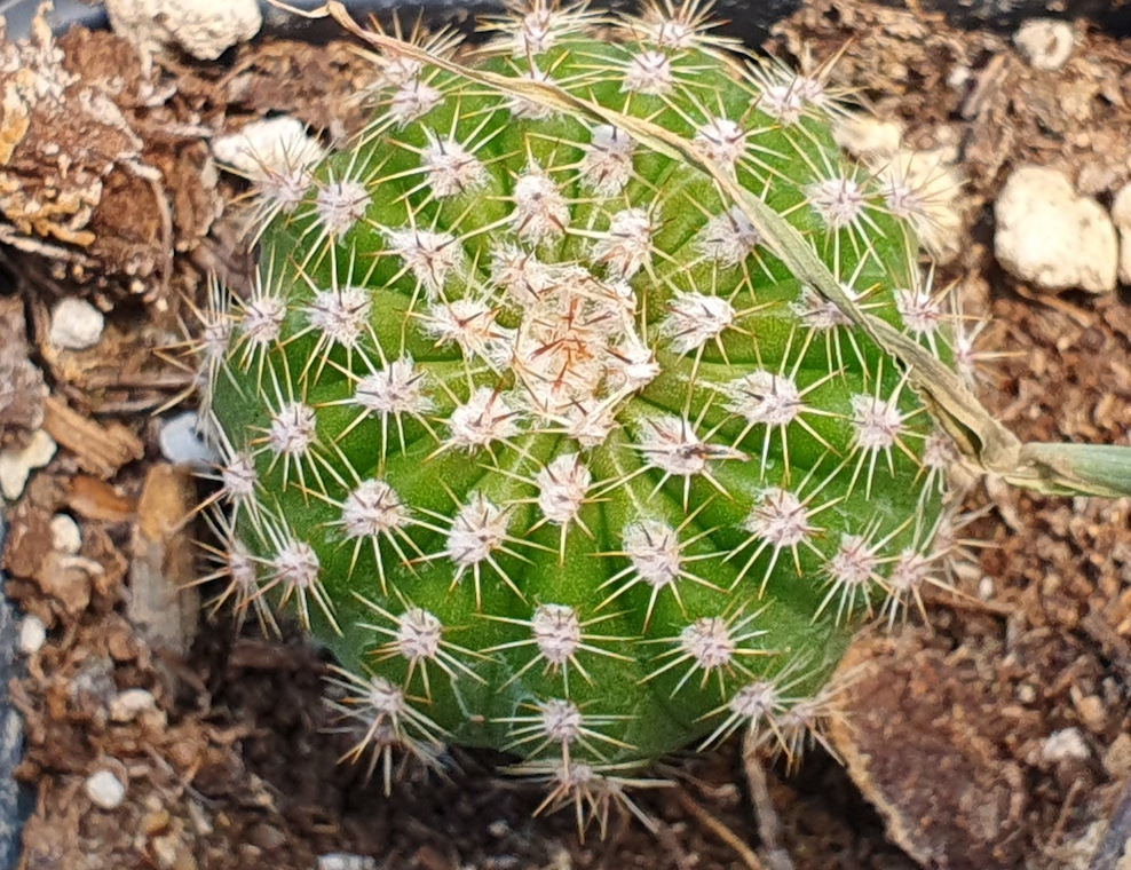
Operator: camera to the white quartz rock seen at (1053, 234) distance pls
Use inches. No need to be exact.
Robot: The distance between the lens and the white quartz rock seen at (1053, 234) is 5 inches.
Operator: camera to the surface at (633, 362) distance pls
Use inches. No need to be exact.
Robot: The distance between the lens and the surface at (633, 362) is 4 inches.
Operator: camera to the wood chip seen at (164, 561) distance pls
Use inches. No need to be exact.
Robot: The distance between the lens and the wood chip seen at (164, 561) is 5 inches.
